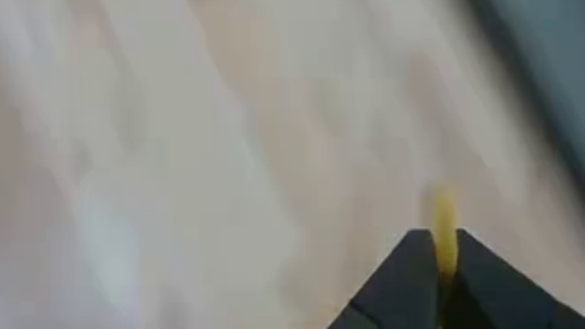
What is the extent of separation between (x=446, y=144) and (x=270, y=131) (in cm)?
12.9

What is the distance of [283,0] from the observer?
35.4 centimetres

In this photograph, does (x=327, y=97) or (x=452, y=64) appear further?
(x=452, y=64)

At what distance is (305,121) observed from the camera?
1.076 ft

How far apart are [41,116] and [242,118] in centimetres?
9.0

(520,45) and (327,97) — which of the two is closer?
(327,97)

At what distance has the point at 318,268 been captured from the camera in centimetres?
29.7

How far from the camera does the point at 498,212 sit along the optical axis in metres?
0.381

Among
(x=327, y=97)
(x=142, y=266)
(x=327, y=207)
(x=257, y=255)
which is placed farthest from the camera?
(x=327, y=97)

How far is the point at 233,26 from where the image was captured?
328 millimetres

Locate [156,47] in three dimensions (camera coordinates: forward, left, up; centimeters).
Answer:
(29.9, 6.3, 5.6)

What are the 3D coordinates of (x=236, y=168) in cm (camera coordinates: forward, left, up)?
(29.5, 2.5, -0.2)

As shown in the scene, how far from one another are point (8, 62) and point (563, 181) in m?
0.364

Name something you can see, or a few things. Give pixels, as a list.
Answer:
- yellow band (441,212)

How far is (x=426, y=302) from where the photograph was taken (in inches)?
2.95

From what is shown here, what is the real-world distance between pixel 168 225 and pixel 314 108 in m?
0.109

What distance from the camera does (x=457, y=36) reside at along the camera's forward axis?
433mm

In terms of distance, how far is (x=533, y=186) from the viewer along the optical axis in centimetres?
41.2
